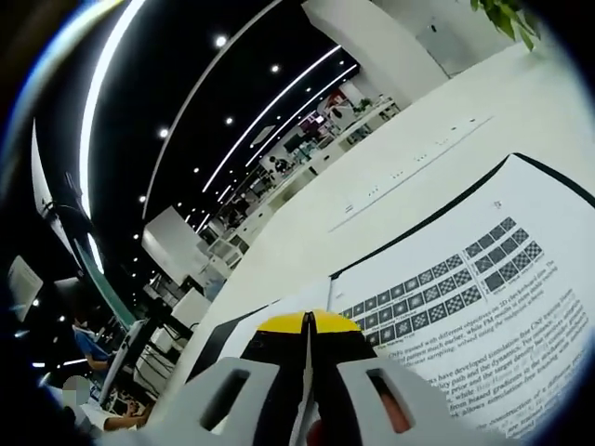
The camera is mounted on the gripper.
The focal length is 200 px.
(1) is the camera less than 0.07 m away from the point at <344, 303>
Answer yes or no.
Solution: no
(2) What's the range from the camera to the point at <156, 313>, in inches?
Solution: 15.0 in from the camera.
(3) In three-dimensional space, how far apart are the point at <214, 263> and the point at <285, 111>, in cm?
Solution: Estimated: 473.8 cm.
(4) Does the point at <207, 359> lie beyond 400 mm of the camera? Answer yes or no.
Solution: no
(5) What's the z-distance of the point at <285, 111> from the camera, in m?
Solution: 5.228 m.
